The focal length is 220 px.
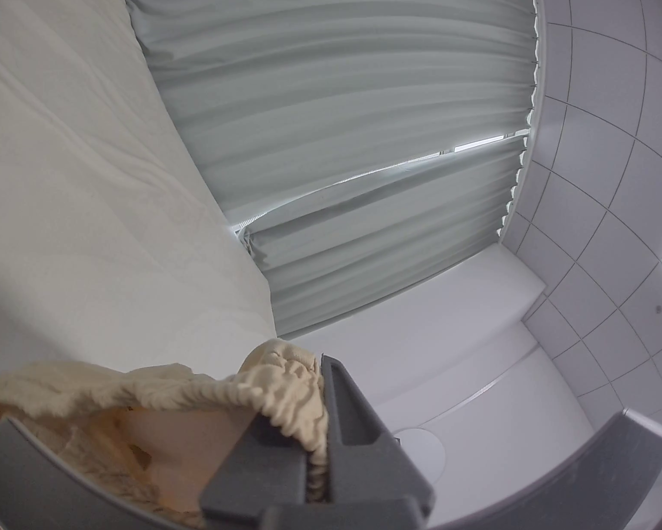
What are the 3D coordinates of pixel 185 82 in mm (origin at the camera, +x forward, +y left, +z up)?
(642, 610, 772)

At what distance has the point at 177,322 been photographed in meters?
0.449

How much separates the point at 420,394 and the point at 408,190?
2039mm

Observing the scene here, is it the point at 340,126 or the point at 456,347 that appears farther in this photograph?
the point at 456,347

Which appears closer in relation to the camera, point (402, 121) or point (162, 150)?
point (162, 150)

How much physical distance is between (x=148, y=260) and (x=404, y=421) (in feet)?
8.448

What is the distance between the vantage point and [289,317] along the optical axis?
1.930 metres

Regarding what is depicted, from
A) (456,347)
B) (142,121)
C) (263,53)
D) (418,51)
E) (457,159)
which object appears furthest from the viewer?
(456,347)

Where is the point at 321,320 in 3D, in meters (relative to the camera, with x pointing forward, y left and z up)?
(2.111, 0.086, -0.532)

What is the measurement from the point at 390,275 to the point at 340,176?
1097 millimetres

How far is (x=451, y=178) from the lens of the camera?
144.5cm

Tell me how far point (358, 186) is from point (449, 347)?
1.710m

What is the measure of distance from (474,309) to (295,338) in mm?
1825

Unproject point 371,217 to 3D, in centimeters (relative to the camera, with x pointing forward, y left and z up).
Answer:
(145.8, -27.1, 31.0)

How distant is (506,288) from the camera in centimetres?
210.0

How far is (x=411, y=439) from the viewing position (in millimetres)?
1910

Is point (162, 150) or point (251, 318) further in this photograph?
point (251, 318)

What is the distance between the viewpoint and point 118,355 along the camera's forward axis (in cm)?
25.5

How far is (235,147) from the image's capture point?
926 mm

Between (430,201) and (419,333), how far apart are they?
1.236 metres

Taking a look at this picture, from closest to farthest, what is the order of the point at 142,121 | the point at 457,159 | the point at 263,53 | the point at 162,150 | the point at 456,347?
the point at 142,121 < the point at 162,150 < the point at 263,53 < the point at 457,159 < the point at 456,347

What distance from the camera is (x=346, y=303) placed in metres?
2.047

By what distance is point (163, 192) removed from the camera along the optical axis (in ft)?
1.783
